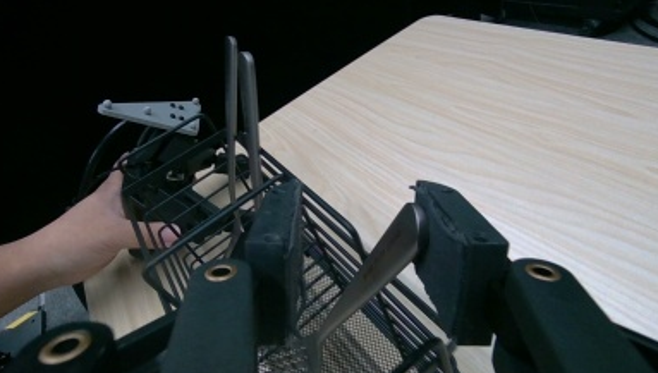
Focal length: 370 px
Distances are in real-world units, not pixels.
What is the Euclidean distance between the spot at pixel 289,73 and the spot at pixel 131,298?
It comes to 98.6 centimeters.
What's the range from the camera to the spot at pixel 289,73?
The spot at pixel 289,73 sits about 121.2 centimeters away.
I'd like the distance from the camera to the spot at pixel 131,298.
35.1 centimeters or so.
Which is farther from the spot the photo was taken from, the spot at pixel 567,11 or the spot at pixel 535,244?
It would be the spot at pixel 567,11.
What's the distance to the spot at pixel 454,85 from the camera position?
Estimated at 44.1 centimeters.
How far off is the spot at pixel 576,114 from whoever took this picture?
It's 35.2 centimeters away.
